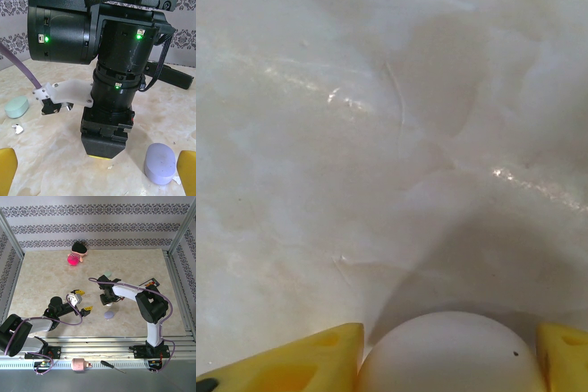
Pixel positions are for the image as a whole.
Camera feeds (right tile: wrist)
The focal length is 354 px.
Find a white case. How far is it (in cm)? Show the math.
Position in the image: (452, 362)
Edges: (362, 365), (537, 365)
Apparent size = 537 - 362 = 175 px
Physical size ≈ 4.1 cm
Distance from the camera = focal length × physical size / apparent size = 354 × 4.1 / 175 = 8.3 cm
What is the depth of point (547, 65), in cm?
8.0
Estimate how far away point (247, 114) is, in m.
0.080
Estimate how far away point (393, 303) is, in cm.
9.4
